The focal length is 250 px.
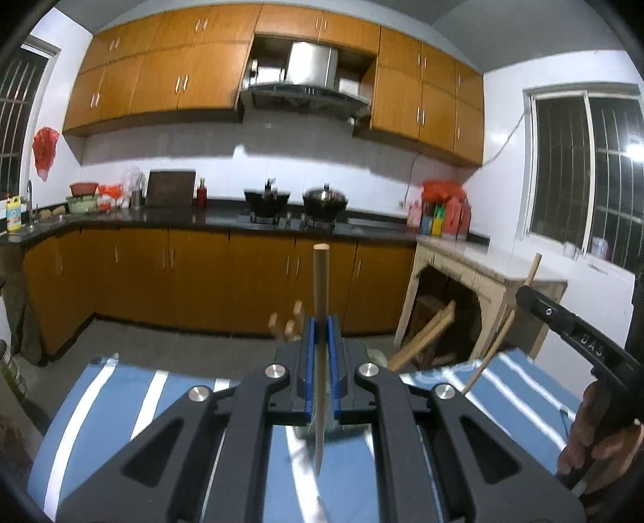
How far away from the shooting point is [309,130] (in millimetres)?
1780

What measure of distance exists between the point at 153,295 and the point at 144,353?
38.8cm

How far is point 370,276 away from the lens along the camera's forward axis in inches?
62.99

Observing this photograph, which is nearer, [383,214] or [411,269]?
[411,269]

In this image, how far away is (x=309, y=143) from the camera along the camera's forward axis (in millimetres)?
1809

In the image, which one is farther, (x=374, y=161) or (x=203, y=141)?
(x=374, y=161)

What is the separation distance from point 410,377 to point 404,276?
1208 mm

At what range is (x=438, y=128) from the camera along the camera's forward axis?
159.4cm

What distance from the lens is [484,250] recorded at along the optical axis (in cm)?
143.5

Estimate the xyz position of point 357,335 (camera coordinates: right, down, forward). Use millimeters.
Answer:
(267, 542, 1759)

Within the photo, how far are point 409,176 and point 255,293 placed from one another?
165.1cm

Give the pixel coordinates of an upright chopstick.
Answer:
(321, 290)

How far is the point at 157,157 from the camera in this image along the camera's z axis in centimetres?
156.5

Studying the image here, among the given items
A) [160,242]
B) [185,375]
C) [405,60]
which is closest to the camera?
[185,375]

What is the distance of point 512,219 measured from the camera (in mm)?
1487

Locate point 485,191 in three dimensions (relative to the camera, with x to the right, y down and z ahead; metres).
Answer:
(1.452, -0.629, 1.771)

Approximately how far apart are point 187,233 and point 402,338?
1.606m

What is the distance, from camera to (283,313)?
5.131ft
